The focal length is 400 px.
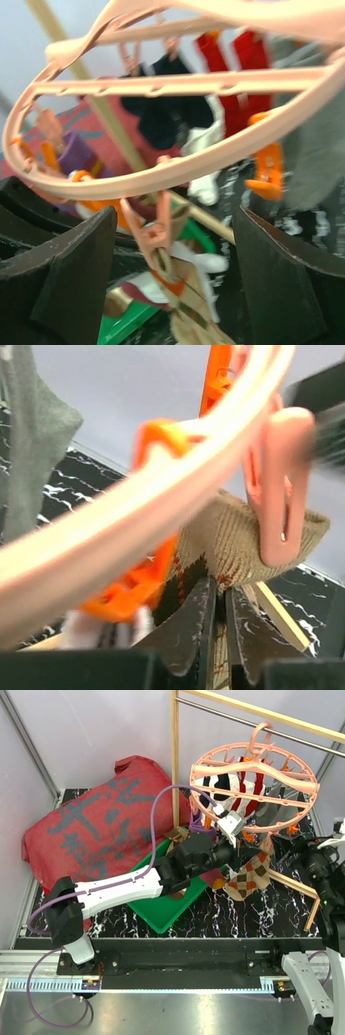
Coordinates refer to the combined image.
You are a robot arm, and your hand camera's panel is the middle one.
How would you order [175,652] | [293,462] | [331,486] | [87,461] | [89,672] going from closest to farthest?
[89,672] → [175,652] → [293,462] → [331,486] → [87,461]

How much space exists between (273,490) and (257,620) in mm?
37

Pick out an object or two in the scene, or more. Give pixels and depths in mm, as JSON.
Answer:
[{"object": "pink clip", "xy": [283, 487], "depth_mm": 109}]

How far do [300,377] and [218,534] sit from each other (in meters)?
0.424

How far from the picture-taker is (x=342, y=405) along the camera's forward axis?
0.092m

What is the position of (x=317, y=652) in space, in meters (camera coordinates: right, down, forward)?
(0.030, 0.028, 0.076)

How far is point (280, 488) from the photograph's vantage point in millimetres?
109

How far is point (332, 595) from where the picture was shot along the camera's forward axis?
1.868 feet

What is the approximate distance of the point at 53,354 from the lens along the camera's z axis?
0.670 meters

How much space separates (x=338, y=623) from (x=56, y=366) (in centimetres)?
59.7

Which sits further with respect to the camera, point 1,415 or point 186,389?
point 1,415

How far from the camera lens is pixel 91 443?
2.281 ft

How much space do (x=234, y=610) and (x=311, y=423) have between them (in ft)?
0.183

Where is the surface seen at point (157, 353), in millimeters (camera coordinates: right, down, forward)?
(-19, -229, 574)

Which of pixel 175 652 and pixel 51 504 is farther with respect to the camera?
pixel 51 504

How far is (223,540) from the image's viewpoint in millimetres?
133

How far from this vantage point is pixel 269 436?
97 mm

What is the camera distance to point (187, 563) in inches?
5.75
